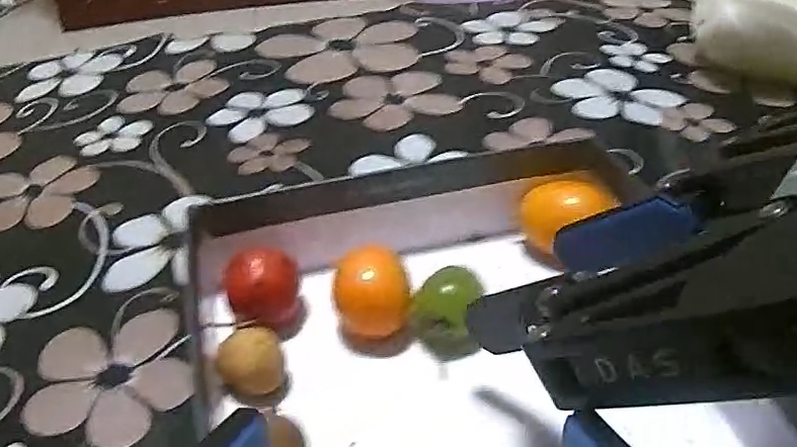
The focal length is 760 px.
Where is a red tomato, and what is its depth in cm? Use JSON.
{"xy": [263, 278], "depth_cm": 27.4}
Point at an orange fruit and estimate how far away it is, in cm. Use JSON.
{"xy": [370, 278], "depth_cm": 26.9}
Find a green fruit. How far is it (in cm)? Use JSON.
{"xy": [437, 310], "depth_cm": 26.7}
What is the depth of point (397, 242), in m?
0.318
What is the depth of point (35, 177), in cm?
38.2
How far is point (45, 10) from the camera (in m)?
1.871
